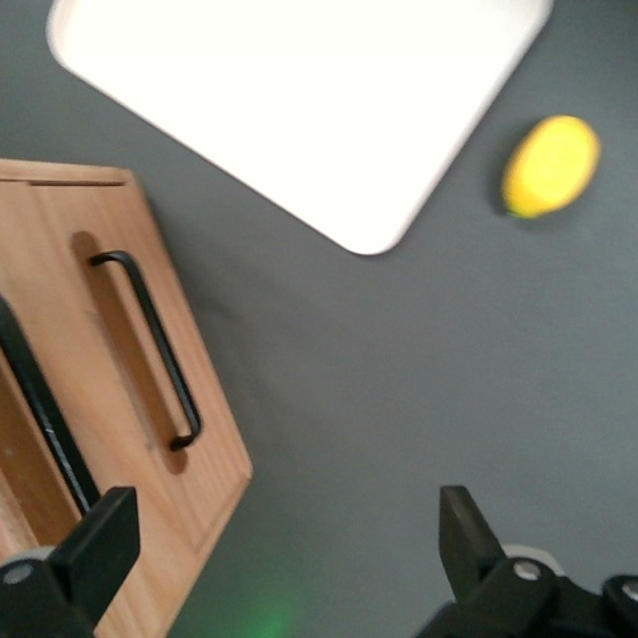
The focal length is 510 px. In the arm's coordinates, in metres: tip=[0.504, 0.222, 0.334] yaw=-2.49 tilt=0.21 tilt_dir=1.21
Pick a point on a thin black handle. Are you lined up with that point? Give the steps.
Thin black handle: pixel (116, 255)
Spot straight below the gripper: (373, 287)
Offset right in the picture ≈ -0.187 m
Offset up in the picture ≈ 0.046 m
Picture right, in the arm's axes = (cos(yaw), sin(yaw)) = (cos(-2.49), sin(-2.49)) = (-0.795, -0.606)
Picture up, in the arm's axes = (-sin(yaw), cos(yaw)) = (0.606, -0.795)
Move = offset right · picture right + offset up · picture up = -0.187 · (-0.795, -0.606) + 0.046 · (0.606, -0.795) = (0.177, 0.077) m
New position = tip + move = (0.504, 0.222) + (0.177, 0.077) = (0.681, 0.299) m
Length of the move = √(0.177² + 0.077²) = 0.193 m
Lined up (within 0.02 m)? 0.193 ≥ 0.02, so no
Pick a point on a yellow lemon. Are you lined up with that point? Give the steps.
Yellow lemon: pixel (553, 162)
Spot straight below the gripper: (373, 287)
Offset right in the picture ≈ 0.144 m
Offset up in the picture ≈ 0.110 m
Picture right, in the arm's axes = (cos(yaw), sin(yaw)) = (cos(-2.49), sin(-2.49)) = (-0.795, -0.606)
Picture up, in the arm's axes = (-sin(yaw), cos(yaw)) = (0.606, -0.795)
Move = offset right · picture right + offset up · picture up = 0.144 · (-0.795, -0.606) + 0.110 · (0.606, -0.795) = (-0.048, -0.175) m
New position = tip + move = (0.504, 0.222) + (-0.048, -0.175) = (0.456, 0.047) m
Length of the move = √((-0.048)² + (-0.175)²) = 0.181 m
Lined up (within 0.02 m)? 0.181 ≥ 0.02, so no
